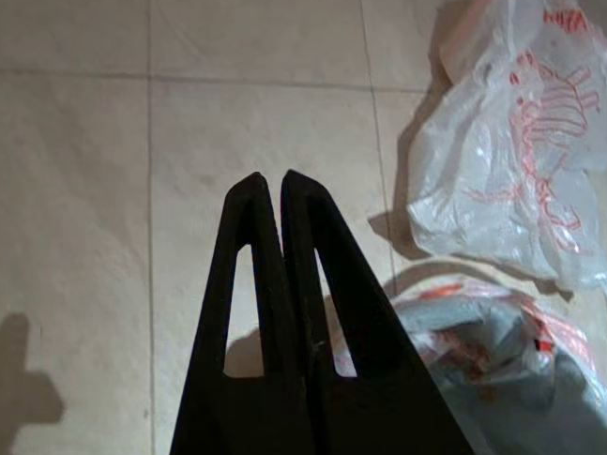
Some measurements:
Q1. Where along the depth axis is the spot at 315,115, counting from the camera?
1) 335 centimeters
2) 85 centimeters
3) 169 centimeters
A1. 2)

Q2. Need depth of the spot at 15,274 from the camera.
1) 24 centimeters
2) 41 centimeters
3) 67 centimeters
A2. 3)

Q3. Work out how far the spot at 402,75 is from the camera's viewpoint.
1) 137 centimeters
2) 91 centimeters
3) 313 centimeters
4) 207 centimeters
A3. 2)

Q4. Depth estimate for the spot at 418,133, please.
1) 32 centimeters
2) 51 centimeters
3) 130 centimeters
4) 81 centimeters
A4. 4)

